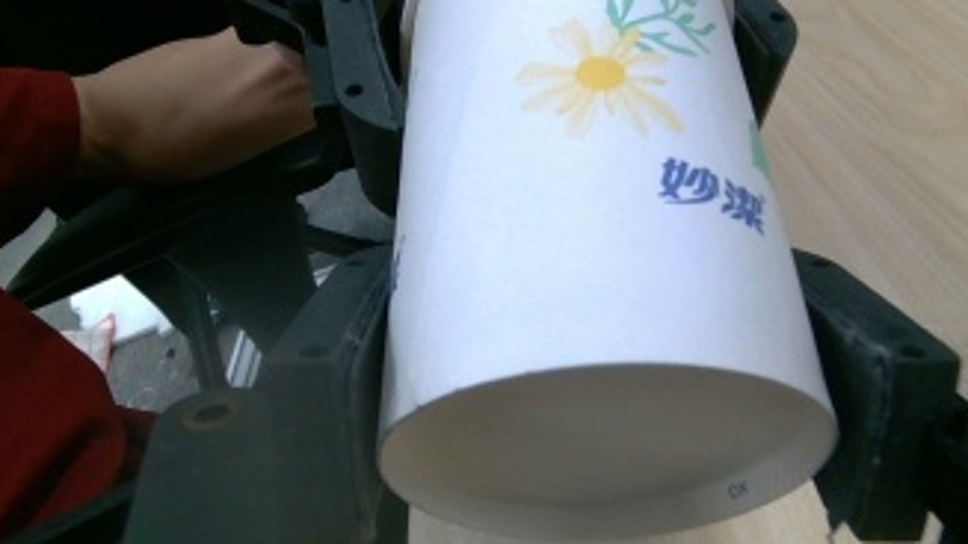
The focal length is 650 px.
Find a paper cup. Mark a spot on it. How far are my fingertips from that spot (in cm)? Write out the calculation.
Where the fingertips would meet: at (573, 288), depth ≈ 11.2 cm
Paper cup: at (605, 412), depth ≈ 6.0 cm
Ahead = object depth - fingertip depth = 6.0 - 11.2 = -5.2 cm
Right of the fingertips ≈ -0.1 cm
Down from the fingertips ≈ 0.9 cm
Distance = √(ahead² + right² + down²) = √((-5.2)² + (-0.1)² + 0.9²) = 5.3 cm
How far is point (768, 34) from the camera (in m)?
0.12
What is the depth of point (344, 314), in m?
0.07
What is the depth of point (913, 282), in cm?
22.7
